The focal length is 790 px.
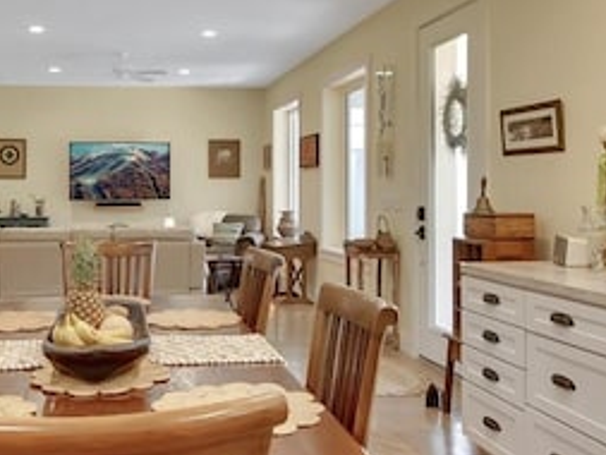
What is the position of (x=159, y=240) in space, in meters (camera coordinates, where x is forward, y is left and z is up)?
(6.14, 1.14, -0.11)

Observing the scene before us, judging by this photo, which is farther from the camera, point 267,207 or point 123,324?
point 267,207

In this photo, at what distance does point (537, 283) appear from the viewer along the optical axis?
2.97 metres

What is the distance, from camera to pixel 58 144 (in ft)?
32.1

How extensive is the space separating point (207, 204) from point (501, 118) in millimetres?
6148

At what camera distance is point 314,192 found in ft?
26.7

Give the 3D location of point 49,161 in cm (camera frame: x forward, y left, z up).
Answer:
(976, 321, 83)

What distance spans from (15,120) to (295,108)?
3.54 meters

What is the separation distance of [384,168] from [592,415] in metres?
3.77

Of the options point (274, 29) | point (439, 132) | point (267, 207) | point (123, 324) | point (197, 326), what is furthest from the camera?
point (267, 207)

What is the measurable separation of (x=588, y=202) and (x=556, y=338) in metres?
1.10

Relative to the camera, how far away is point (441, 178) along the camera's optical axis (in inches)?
210

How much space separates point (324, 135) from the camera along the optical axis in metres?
7.83

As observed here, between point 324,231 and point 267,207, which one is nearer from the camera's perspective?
point 324,231

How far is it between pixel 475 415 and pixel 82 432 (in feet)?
10.0

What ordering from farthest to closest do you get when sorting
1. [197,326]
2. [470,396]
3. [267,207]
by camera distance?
1. [267,207]
2. [470,396]
3. [197,326]

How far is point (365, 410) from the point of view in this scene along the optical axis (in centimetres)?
153

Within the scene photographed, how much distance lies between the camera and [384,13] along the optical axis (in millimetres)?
6165

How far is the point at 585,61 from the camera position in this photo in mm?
3778

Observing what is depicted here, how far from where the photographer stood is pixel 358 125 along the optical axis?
7378 millimetres

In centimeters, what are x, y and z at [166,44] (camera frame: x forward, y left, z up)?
(734, 128, 168)

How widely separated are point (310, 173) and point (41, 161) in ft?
12.0
